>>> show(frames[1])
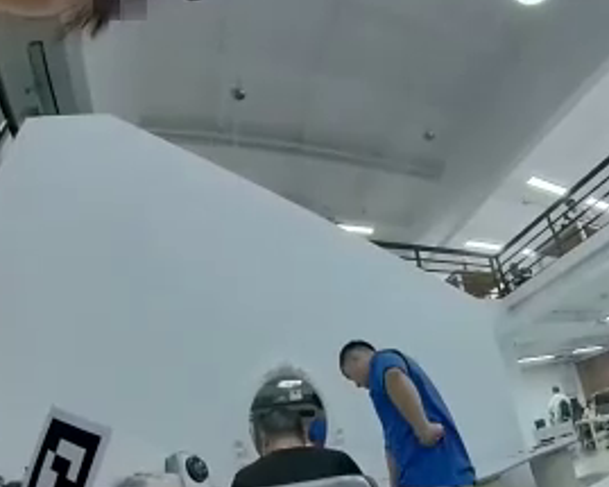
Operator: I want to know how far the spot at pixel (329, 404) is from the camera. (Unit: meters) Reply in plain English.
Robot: It's 1.99 meters away.
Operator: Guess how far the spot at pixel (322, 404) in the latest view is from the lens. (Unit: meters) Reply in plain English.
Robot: About 1.99 meters from the camera.
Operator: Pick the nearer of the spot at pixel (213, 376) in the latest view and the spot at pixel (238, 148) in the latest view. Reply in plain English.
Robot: Going with the spot at pixel (213, 376) in the latest view.
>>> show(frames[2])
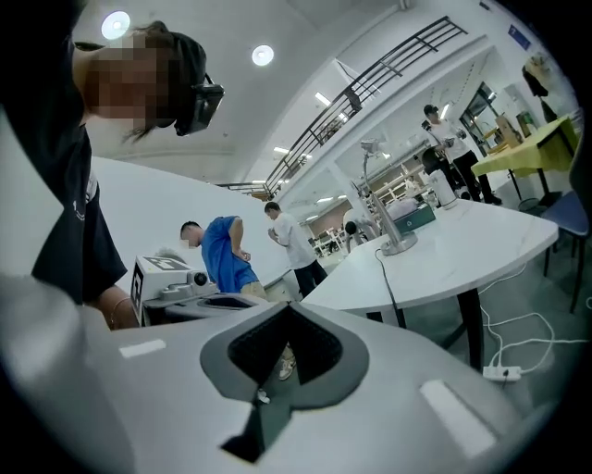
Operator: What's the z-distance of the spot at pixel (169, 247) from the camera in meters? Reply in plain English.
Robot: Approximately 1.33 meters.
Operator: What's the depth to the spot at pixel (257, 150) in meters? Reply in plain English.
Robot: Looks like 5.21 meters.
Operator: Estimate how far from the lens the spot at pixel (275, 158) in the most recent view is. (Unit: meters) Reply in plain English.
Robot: Estimated at 6.58 meters.
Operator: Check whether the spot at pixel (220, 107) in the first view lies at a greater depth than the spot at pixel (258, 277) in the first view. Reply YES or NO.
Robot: YES
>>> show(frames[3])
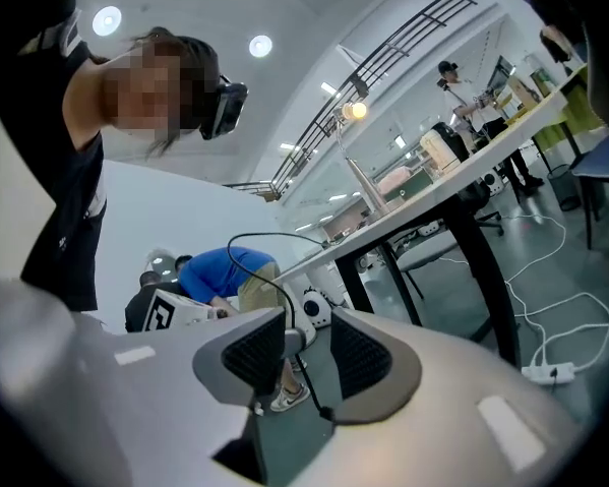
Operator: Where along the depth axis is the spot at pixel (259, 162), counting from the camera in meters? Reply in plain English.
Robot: Approximately 5.61 meters.
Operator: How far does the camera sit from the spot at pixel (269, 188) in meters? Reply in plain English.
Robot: Estimated at 5.18 meters.
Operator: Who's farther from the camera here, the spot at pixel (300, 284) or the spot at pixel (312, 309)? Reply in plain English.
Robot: Farther: the spot at pixel (300, 284)
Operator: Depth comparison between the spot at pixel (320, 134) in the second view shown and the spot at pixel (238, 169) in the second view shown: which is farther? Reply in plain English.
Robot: The spot at pixel (238, 169) in the second view shown sits farther back.
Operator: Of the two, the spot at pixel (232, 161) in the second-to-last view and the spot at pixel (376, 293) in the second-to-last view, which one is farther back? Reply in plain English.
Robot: Farther: the spot at pixel (232, 161) in the second-to-last view
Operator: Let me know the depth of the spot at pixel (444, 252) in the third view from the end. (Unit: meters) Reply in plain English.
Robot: That's 5.01 meters.
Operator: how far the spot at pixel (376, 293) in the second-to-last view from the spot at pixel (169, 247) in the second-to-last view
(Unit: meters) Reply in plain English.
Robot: It comes to 1.93 meters.
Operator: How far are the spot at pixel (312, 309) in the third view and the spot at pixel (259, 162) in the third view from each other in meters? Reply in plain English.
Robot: Approximately 5.98 meters.
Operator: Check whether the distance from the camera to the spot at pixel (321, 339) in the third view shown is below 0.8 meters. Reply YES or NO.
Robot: NO
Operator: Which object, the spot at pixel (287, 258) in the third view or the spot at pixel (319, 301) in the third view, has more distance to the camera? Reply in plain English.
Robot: The spot at pixel (287, 258) in the third view is the more distant one.
